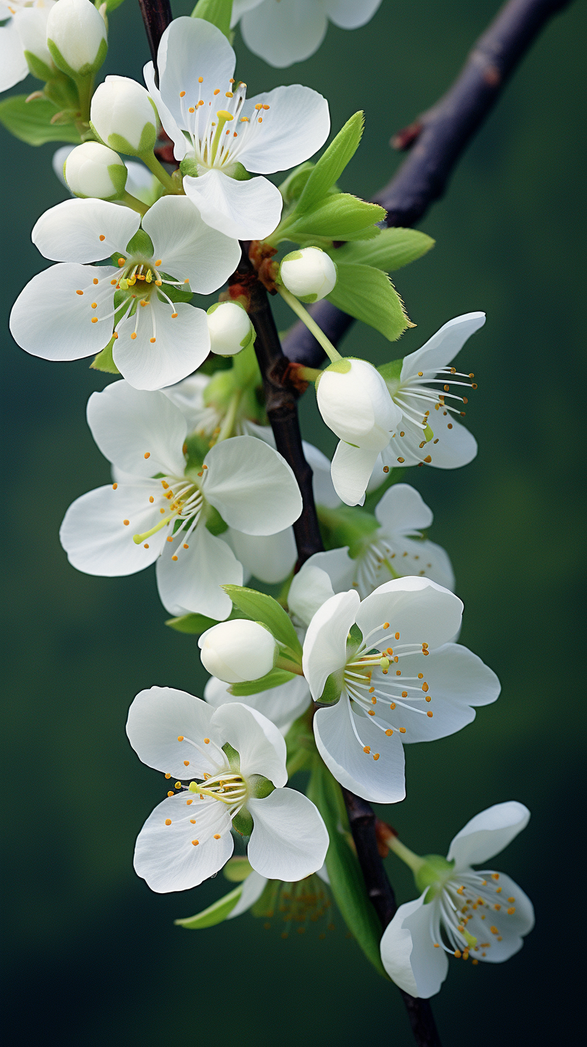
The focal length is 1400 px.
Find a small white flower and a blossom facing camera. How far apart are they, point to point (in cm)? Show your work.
Small white flower: at (173, 503), depth ~ 15.7 cm
Blossom facing camera: at (219, 794), depth ~ 14.1 cm
Gap across the image ~ 3.0 cm
Depth gap = 15.7 - 14.1 = 1.6 cm
Distance = sqrt(gap across the image**2 + depth gap**2) = sqrt(3.0**2 + 1.6**2) = 3.4 cm
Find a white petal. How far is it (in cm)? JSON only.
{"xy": [328, 640], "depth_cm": 13.7}
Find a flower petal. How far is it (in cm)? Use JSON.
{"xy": [84, 231], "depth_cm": 13.7}
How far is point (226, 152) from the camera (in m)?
0.147
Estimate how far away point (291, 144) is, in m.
0.147
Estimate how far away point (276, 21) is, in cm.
19.3
